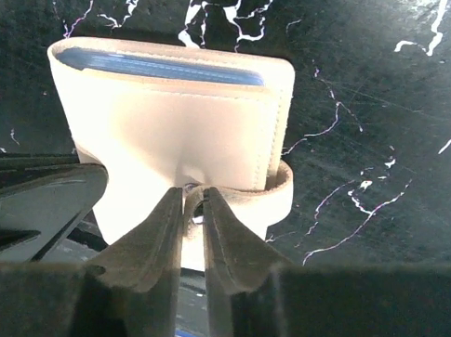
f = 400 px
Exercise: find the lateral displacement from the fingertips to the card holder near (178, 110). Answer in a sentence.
I need to move sideways to line up with the card holder near (178, 110), and the move is 0.004 m to the left.

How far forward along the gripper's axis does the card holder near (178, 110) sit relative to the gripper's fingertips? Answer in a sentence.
Moving straight along its axis, the tool tip reaches the level of the card holder near (178, 110) after 0.011 m.

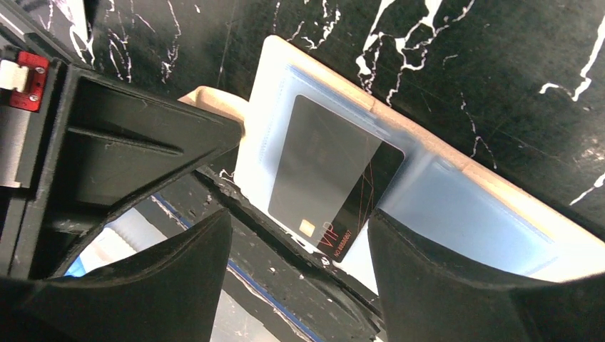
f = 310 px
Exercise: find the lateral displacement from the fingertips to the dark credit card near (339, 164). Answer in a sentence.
I need to move sideways to line up with the dark credit card near (339, 164), and the move is 0.019 m to the right.

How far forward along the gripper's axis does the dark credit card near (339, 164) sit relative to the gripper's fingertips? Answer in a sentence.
Moving straight along its axis, the tool tip reaches the level of the dark credit card near (339, 164) after 0.017 m.

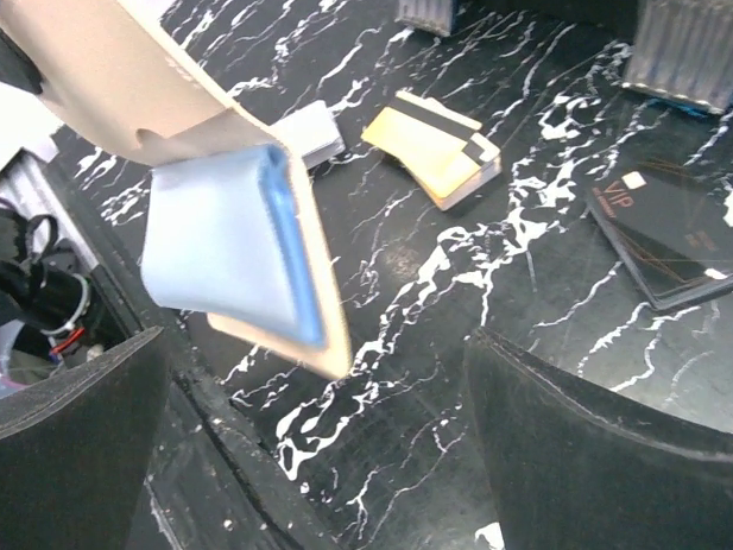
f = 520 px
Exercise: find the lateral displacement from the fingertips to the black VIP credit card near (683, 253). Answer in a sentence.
I need to move sideways to line up with the black VIP credit card near (683, 253), and the move is 0.212 m to the right.

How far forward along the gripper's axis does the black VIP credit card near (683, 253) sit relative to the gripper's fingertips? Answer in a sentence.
Moving straight along its axis, the tool tip reaches the level of the black VIP credit card near (683, 253) after 0.112 m.

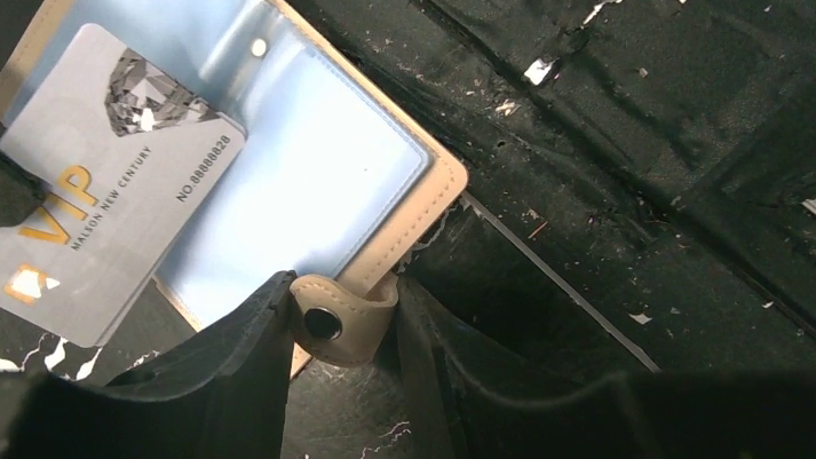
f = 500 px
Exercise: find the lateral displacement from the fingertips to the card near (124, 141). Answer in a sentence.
I need to move sideways to line up with the card near (124, 141), and the move is 0.065 m to the left.

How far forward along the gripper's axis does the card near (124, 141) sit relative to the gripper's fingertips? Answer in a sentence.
Moving straight along its axis, the tool tip reaches the level of the card near (124, 141) after 0.030 m.

